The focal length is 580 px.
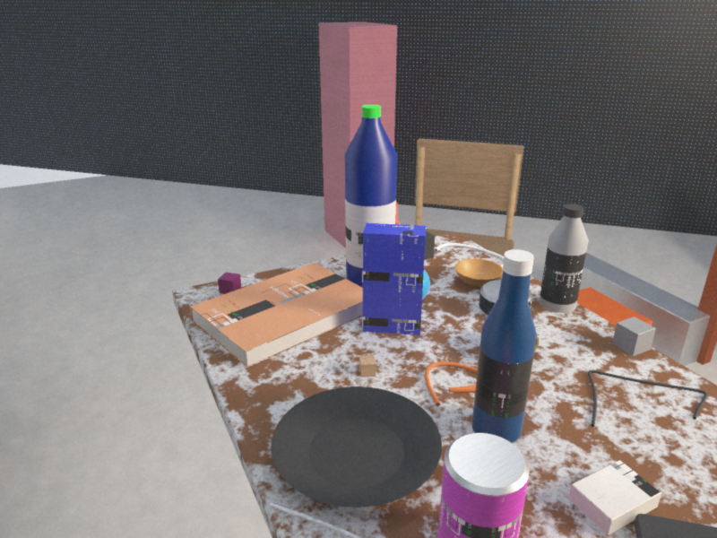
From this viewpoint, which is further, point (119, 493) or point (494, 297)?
point (119, 493)

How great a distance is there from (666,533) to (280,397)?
455 mm

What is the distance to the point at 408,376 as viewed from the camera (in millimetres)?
803

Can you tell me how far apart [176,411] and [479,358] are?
5.703 ft

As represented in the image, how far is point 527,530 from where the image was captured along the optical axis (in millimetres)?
575

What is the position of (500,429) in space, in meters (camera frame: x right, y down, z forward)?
(0.165, 0.187, 0.673)

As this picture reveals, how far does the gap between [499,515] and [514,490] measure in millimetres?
27

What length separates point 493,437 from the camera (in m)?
0.54

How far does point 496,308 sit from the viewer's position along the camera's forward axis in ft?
2.07

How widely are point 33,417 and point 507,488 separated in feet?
6.95

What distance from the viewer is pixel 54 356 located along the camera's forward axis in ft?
8.07

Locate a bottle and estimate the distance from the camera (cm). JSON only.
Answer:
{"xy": [367, 186], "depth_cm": 95.3}

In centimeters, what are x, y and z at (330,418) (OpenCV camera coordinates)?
(-3.5, 18.4, 71.4)

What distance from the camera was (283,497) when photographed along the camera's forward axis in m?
0.61

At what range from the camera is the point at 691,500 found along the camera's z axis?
60.7 centimetres

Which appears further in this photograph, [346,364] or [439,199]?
[439,199]

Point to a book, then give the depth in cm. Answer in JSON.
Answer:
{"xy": [279, 312], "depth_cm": 90.8}

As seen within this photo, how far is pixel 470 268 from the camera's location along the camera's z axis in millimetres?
1083

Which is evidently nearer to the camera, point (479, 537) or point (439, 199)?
point (479, 537)
